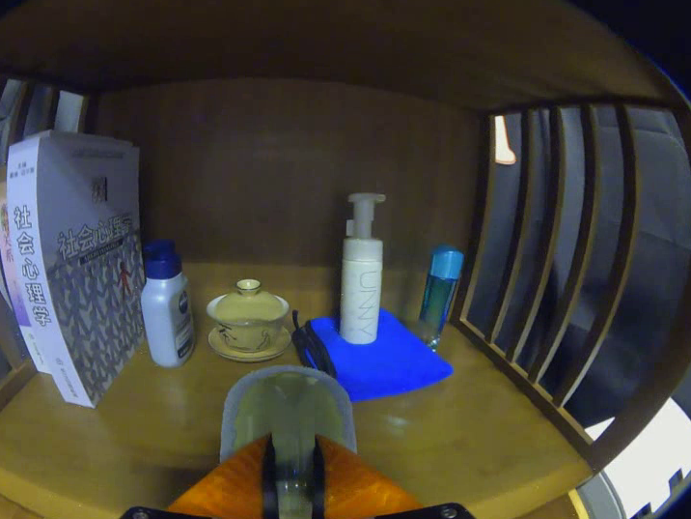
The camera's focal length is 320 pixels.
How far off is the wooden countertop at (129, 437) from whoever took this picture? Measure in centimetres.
15.8 centimetres
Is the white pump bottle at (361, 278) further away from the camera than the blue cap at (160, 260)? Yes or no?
yes
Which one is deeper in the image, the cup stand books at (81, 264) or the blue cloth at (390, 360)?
the blue cloth
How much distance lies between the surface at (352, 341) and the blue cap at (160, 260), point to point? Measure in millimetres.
216 millimetres
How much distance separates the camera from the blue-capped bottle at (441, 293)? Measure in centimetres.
33.7 centimetres
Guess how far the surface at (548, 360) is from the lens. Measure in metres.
0.264 metres
